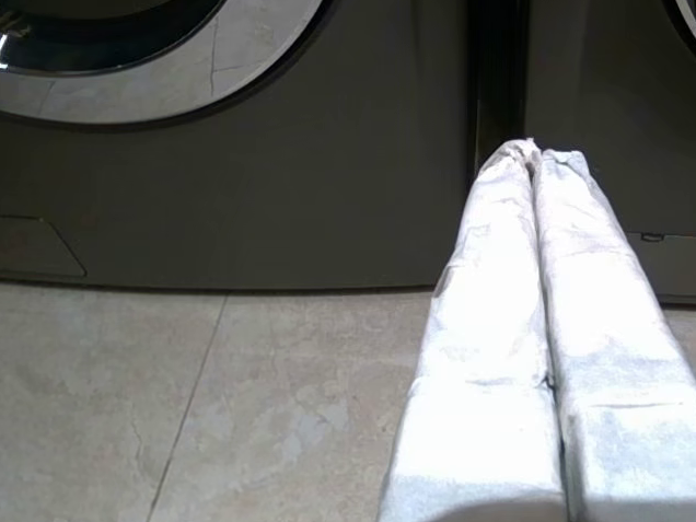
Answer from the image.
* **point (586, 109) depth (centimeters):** 61.0
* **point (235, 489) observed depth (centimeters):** 81.4
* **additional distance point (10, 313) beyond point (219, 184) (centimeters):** 23.9
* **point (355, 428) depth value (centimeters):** 83.0
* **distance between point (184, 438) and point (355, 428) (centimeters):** 19.6
